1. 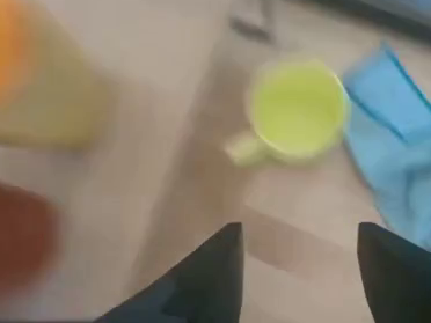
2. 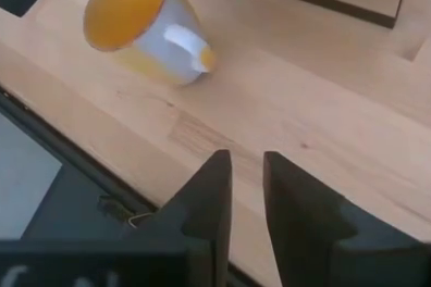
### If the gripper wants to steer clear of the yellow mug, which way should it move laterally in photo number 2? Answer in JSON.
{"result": "right"}

